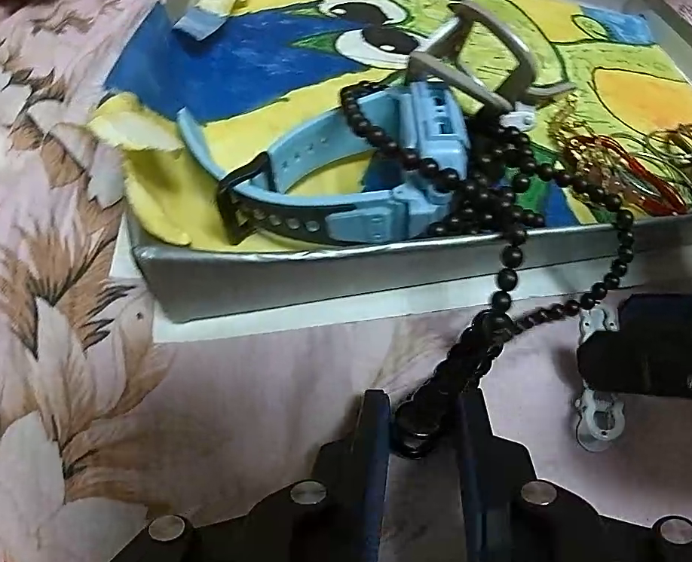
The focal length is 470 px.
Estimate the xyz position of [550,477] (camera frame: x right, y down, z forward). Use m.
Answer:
(0.056, 0.056, 0.113)

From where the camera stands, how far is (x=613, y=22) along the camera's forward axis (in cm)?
28.2

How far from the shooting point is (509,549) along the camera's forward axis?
64 mm

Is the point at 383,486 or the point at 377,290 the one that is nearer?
the point at 383,486

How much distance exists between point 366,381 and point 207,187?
0.245 feet

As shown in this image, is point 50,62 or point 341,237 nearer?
point 341,237

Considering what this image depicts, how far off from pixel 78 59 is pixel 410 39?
0.186 metres

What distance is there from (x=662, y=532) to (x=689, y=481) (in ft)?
0.271

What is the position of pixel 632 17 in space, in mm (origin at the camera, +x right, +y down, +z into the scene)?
(229, -224, 284)

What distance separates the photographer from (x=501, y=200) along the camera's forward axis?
117 mm

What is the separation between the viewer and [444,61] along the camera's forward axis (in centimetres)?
14.0

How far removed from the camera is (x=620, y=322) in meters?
0.140

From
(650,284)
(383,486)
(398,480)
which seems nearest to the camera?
(383,486)

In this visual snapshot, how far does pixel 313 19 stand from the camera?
0.226 m

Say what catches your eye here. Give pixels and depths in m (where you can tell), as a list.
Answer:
- pink bedsheet (37, 381): 0.115 m
- black bead necklace (494, 200)

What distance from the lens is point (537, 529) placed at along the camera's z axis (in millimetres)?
66

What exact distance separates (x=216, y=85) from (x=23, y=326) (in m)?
0.127

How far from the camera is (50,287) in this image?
0.130 meters
